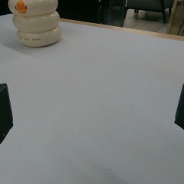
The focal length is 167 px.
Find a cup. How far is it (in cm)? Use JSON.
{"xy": [35, 24], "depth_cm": 33.9}
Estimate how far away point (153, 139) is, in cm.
16.2
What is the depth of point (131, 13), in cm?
369.4
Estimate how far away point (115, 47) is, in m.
0.354
